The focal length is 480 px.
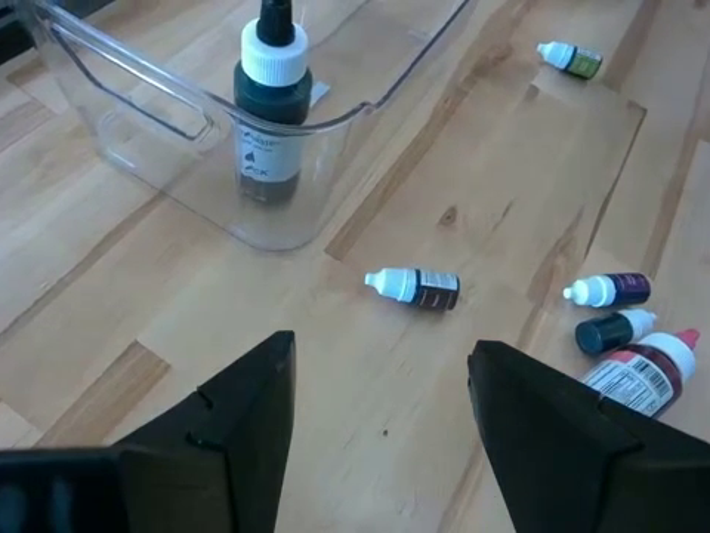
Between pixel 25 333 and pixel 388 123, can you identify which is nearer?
pixel 25 333

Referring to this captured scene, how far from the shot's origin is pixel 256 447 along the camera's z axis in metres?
0.07

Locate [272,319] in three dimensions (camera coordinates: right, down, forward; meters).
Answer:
(-0.042, 0.027, 0.243)

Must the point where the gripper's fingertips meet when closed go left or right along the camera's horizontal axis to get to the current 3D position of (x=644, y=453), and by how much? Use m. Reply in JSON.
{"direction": "right", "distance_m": 0.028}

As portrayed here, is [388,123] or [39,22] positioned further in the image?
[388,123]

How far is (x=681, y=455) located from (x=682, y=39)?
0.51 m

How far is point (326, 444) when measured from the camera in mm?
219

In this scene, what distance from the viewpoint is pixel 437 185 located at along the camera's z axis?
30.4 centimetres

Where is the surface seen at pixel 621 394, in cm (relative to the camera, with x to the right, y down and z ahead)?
(12.3, 5.9, 22.1)

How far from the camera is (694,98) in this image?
39.9 centimetres

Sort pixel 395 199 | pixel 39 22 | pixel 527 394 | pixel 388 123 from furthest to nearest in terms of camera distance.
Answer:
pixel 388 123 → pixel 395 199 → pixel 39 22 → pixel 527 394

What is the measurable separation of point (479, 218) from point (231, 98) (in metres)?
0.18

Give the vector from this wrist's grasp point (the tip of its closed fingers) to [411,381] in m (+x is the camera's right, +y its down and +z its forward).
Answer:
(0.021, 0.038, 0.132)

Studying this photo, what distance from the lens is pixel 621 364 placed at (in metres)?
0.23

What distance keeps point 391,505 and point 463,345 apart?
0.09 m

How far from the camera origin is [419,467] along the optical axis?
0.22 meters

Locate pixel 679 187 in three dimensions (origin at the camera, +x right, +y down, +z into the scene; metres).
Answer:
(0.232, -0.056, 0.345)

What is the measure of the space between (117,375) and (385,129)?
0.22m

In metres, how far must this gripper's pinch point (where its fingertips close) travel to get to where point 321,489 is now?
0.13

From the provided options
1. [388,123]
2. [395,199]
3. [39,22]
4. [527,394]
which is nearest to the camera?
[527,394]

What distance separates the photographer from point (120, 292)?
235mm

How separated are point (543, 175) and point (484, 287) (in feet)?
0.34

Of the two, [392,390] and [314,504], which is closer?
[314,504]

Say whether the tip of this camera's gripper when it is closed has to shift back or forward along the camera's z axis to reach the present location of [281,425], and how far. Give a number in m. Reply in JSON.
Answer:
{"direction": "back", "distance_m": 0.023}

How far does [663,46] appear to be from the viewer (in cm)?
42.7

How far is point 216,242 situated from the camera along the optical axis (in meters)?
0.26

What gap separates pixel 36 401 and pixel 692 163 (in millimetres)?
443
